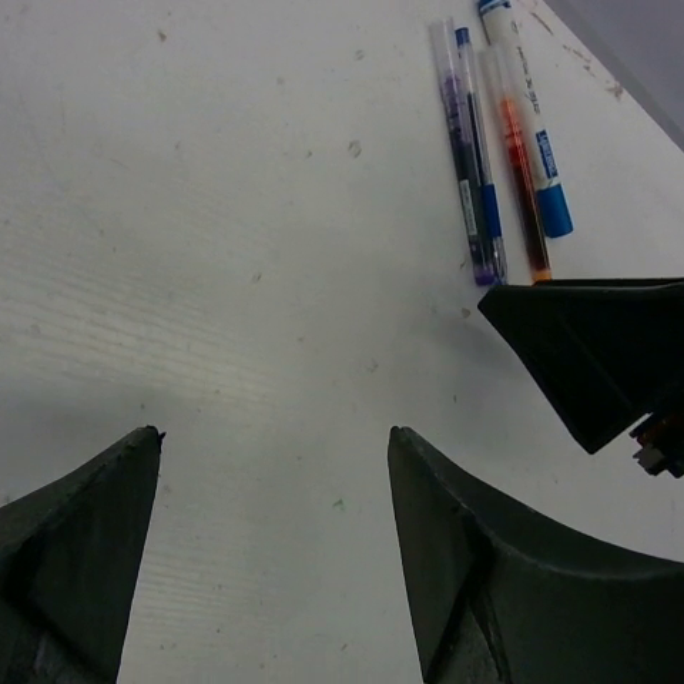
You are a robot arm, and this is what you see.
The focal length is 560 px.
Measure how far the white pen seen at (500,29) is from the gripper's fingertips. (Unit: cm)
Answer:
Measured at the fingertips, my distance to the white pen seen at (500,29) is 27.6 cm.
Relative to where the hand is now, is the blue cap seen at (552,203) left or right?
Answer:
The blue cap seen at (552,203) is positioned to the gripper's right.
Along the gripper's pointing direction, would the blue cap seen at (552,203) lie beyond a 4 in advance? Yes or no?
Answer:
Yes
